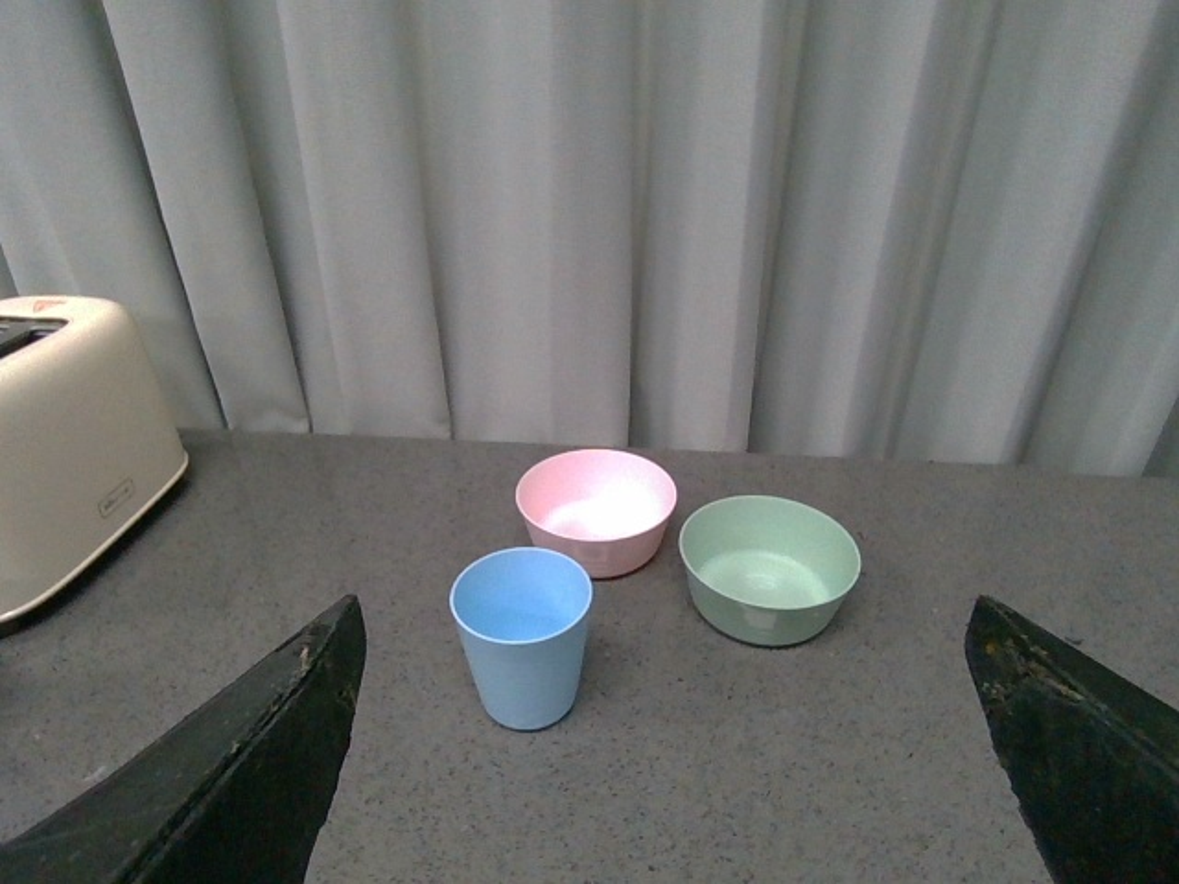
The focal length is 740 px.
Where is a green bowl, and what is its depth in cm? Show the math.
Position in the image: (770, 562)
Opposite edges: (688, 570), (859, 570)
Apparent span = 859 − 688 = 171 px
Actual span ≈ 11.5 cm
Distance = focal length × actual span / apparent span = 740 × 11.5 / 171 = 49.8 cm
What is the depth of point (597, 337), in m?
0.65
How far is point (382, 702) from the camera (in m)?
0.44
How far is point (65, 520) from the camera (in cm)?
51.2
